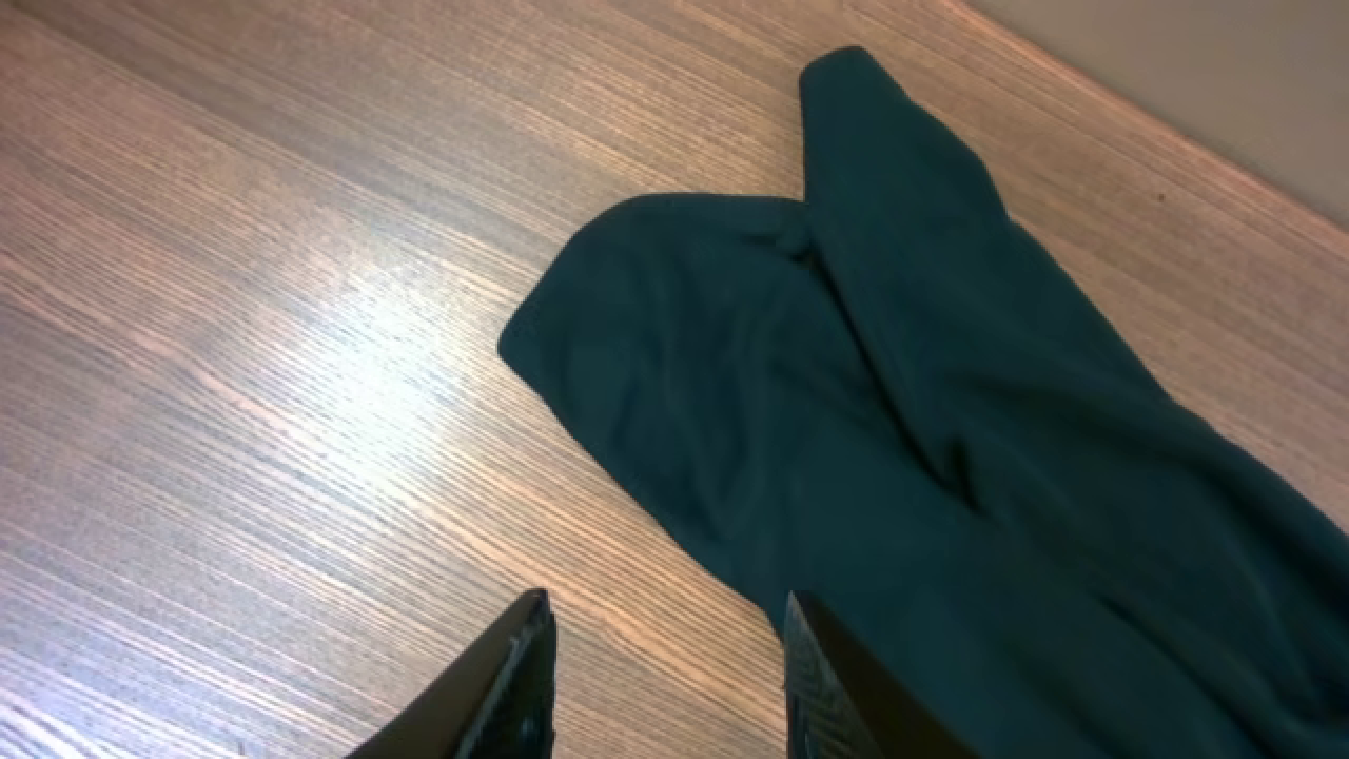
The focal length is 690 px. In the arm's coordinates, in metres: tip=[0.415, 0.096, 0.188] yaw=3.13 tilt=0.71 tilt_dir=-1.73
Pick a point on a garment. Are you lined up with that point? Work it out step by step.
Garment: at (831, 365)
Going straight down, the gripper lands at: (610, 572)
Gap right in the image ≈ 0.100 m
Gap up in the image ≈ 0.094 m
Image right, in the arm's axes = (cos(yaw), sin(yaw)) = (cos(3.13), sin(3.13)) = (-1.000, 0.012)
Image up, in the arm's axes = (-sin(yaw), cos(yaw)) = (-0.012, -1.000)
Move = gap right * image right + gap up * image up = 0.100 * (-1.000, 0.012) + 0.094 * (-0.012, -1.000) = (-0.101, -0.093) m
Target = tip + move = (0.415, 0.096) + (-0.101, -0.093) = (0.314, 0.003) m
Length of the move = sqrt((-0.101)^2 + (-0.093)^2) = 0.137 m
Lined up (within 0.02 m)? 0.137 >= 0.02, so no
